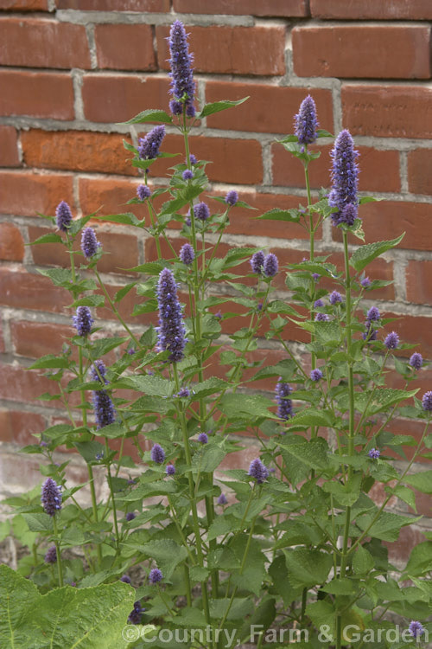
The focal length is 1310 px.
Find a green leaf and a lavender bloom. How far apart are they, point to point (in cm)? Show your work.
Green leaf: pixel (371, 252), depth ≈ 171.0 cm
Lavender bloom: pixel (344, 179), depth ≈ 168.4 cm
Difference across the image ≈ 10.0 cm
Depth difference = 171.0 - 168.4 = 2.6 cm
Straight-line distance = sqrt(difference across the image^2 + depth difference^2) = sqrt(10.0^2 + 2.6^2) = 10.3 cm
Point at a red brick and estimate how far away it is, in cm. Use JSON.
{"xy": [231, 49], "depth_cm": 227.2}
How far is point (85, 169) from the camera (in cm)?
247.9
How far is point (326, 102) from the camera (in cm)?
221.6
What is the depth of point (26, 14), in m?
2.452
